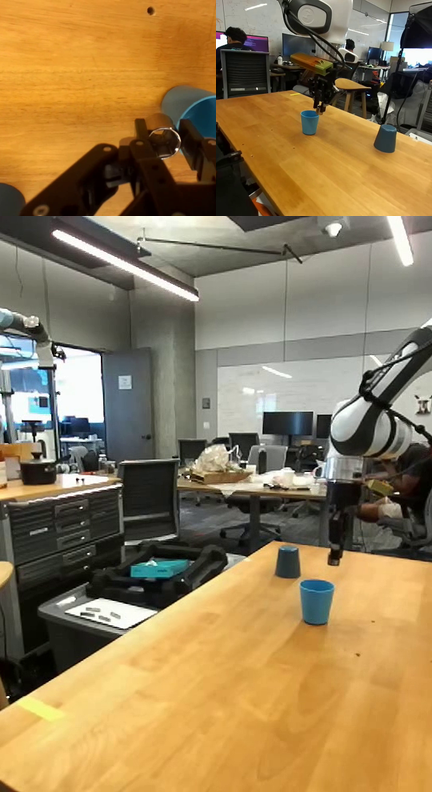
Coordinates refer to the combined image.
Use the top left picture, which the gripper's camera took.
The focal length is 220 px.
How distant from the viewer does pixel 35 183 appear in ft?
1.072

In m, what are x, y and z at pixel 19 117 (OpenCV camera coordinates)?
(-0.111, 0.012, 0.289)

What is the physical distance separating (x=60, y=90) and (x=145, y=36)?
12.4cm

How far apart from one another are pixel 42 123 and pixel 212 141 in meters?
0.224

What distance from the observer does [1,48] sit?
0.259 m

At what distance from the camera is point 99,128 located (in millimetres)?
303

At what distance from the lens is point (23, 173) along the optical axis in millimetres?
320

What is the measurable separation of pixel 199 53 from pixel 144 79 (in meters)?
0.078

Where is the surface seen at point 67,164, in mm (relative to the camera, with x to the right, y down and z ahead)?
(-57, 80, 320)

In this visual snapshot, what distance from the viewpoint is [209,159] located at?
0.344 ft

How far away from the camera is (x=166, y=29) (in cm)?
26.3

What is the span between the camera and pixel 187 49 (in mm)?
273

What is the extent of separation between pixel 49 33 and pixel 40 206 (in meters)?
0.216

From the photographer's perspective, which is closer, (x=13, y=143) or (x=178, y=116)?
(x=178, y=116)

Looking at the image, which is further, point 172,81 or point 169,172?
point 172,81

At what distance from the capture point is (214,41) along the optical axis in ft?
0.892
